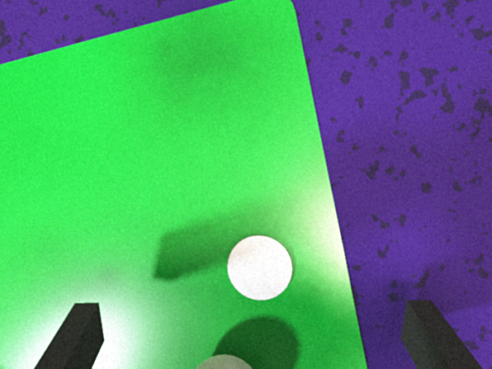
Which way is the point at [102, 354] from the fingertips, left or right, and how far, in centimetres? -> left 5.4cm
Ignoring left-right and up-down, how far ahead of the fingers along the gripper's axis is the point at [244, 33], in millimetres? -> 43mm
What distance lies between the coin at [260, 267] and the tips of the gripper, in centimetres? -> 1.8cm
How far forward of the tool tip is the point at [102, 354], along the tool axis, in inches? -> 0.6in
